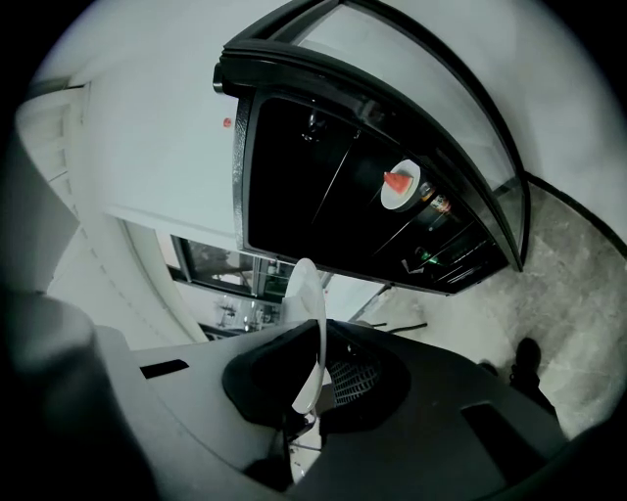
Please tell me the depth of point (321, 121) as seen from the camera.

Looks like 17.1 cm.

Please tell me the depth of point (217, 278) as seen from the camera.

Looks like 142.2 cm.

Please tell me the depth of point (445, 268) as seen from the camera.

Looks like 60.6 cm.

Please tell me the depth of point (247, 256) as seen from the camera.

Looks like 128.2 cm.

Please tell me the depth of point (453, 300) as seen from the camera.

Looks like 63.4 cm.

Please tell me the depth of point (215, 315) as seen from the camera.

Looks like 192.4 cm.

